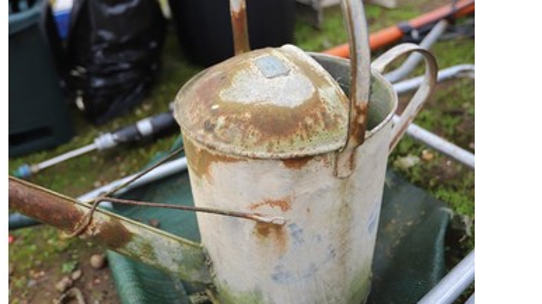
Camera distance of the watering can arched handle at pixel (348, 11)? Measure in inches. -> 27.5 inches from the camera.
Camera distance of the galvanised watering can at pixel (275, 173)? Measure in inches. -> 30.2 inches from the camera.
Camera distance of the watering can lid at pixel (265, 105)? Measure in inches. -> 30.8 inches from the camera.
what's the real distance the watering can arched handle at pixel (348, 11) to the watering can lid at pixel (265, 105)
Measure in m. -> Straight line: 0.153 metres.
